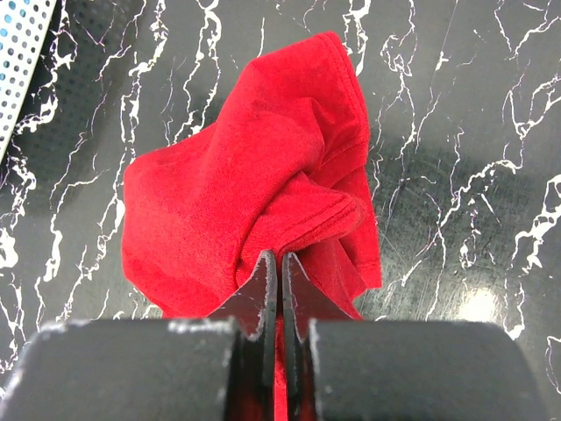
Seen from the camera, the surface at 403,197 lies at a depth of 0.298 meters.
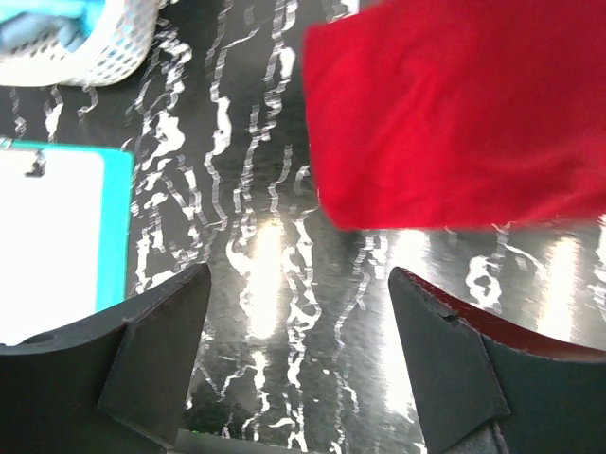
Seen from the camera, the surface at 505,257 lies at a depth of 0.317 meters.
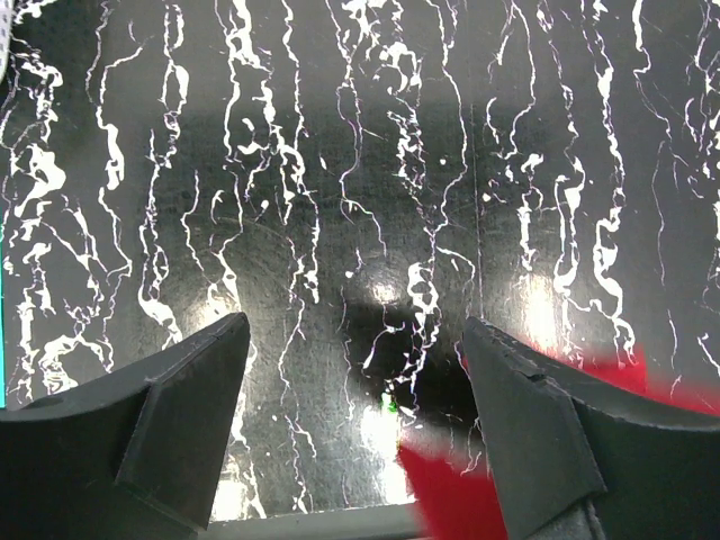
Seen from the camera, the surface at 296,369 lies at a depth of 0.363 meters.
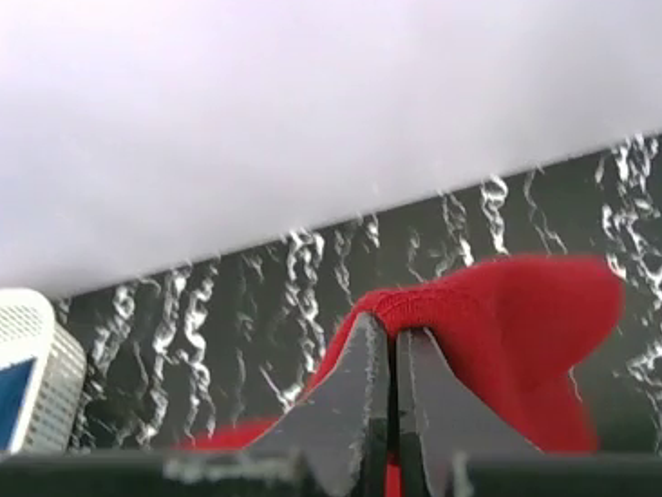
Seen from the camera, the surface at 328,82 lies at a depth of 0.610 meters.
